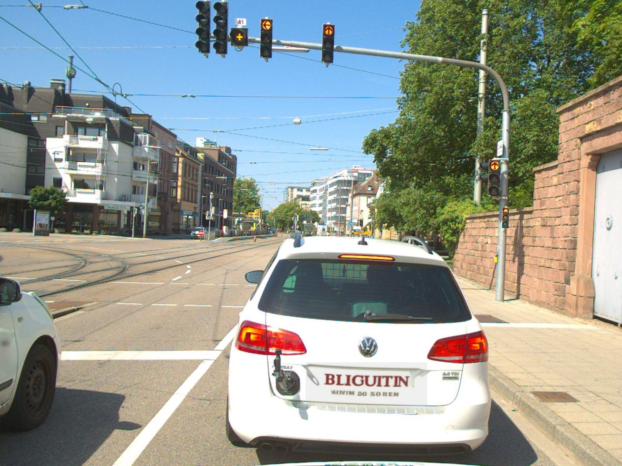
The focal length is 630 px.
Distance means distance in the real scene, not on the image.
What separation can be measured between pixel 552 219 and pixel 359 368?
10561mm

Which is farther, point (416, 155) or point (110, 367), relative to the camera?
point (416, 155)

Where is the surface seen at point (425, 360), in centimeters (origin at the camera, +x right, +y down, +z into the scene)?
(65, 69, 356)

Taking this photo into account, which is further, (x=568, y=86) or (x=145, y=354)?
(x=568, y=86)

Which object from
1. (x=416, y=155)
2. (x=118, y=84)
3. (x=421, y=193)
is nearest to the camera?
(x=118, y=84)

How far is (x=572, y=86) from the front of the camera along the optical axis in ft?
76.3

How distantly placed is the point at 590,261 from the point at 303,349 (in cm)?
926

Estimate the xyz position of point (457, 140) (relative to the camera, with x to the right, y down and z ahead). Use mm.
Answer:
(6097, -3672, 25774)

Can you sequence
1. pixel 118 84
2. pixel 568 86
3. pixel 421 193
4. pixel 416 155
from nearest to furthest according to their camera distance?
pixel 118 84 < pixel 568 86 < pixel 416 155 < pixel 421 193

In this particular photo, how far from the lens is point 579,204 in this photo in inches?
455

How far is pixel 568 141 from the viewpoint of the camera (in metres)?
12.2

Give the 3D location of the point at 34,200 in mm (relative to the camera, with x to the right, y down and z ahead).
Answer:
(-28167, -3201, 65418)

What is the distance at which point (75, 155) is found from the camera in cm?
7112

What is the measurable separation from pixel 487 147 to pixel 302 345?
21.0 meters

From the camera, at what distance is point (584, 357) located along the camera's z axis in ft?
24.1

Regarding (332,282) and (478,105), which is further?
(478,105)

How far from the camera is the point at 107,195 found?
71.0m

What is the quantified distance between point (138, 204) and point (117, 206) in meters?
3.10

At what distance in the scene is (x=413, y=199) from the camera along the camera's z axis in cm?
3938

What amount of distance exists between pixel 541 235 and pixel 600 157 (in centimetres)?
274

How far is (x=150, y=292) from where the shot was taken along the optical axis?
14637 millimetres

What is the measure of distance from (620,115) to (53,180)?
6992 cm

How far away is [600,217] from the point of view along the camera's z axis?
11.2m
